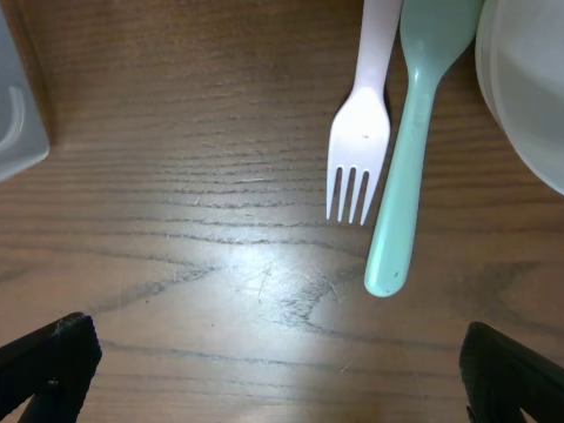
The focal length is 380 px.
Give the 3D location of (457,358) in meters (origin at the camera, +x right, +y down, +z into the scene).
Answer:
(0.097, 0.081, 0.211)

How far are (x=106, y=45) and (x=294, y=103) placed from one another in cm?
8.8

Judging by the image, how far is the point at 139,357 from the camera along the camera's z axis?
0.23m

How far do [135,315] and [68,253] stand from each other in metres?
0.05

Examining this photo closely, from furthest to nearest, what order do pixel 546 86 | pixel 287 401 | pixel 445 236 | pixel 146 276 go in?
1. pixel 287 401
2. pixel 146 276
3. pixel 445 236
4. pixel 546 86

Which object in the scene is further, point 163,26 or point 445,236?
point 445,236

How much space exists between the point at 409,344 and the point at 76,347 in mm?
175

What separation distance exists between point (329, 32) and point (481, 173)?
0.302 feet

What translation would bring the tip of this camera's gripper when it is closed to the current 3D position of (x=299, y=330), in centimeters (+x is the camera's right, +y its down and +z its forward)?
(1.2, 3.2, 11.9)

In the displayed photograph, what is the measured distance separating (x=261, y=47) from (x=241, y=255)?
101mm

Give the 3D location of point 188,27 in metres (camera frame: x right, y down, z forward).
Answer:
(-0.040, -0.079, 0.162)

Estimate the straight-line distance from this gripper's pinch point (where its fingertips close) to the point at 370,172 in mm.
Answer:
103

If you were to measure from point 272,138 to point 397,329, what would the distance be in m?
0.12

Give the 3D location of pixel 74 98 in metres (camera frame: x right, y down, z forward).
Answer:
(-0.098, -0.054, 0.177)

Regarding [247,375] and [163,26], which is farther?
[247,375]

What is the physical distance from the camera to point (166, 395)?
24.1cm

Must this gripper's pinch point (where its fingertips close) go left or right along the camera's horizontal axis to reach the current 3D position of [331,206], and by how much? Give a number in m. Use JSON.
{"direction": "right", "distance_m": 0.026}

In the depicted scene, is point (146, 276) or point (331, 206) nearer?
point (331, 206)

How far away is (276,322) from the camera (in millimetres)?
213

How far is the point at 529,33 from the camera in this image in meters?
0.15

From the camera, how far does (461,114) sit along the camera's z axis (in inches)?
6.50

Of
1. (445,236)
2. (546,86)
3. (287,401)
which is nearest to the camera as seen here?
(546,86)

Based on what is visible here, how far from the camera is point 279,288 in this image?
8.06 inches

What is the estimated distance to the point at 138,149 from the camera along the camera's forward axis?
0.601 ft

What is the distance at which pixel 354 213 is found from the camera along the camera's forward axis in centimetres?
18.5

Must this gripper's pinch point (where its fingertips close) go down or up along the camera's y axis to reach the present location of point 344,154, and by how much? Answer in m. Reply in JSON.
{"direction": "up", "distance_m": 0.060}

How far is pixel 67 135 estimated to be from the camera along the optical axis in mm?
184
